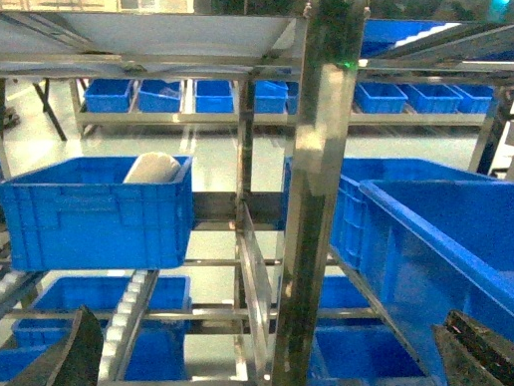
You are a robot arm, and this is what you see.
does the gripper need to shift left to line up with the large blue bin at (448,245)
Return JSON.
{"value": false}

fingertips to the large blue bin at (448,245), forward component along the gripper's axis only (centimeters)? Return JSON.
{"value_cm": 27.3}

